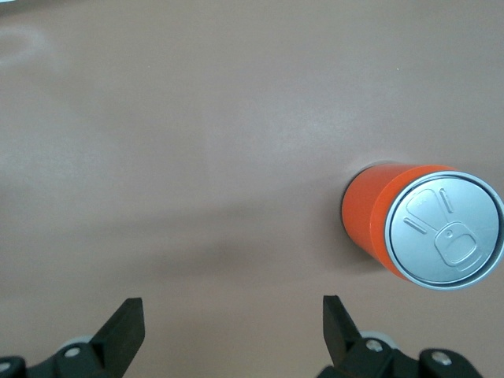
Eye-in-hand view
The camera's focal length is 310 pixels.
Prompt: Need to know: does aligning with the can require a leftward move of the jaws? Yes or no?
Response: No

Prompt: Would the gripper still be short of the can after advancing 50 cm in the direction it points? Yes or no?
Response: No

